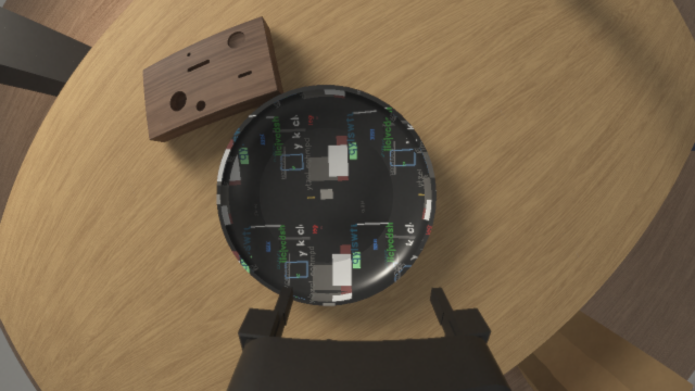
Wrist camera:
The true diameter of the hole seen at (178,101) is 0.023 m.
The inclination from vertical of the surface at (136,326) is 90°.
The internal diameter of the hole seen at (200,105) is 0.012 m.
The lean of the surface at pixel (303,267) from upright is 69°.
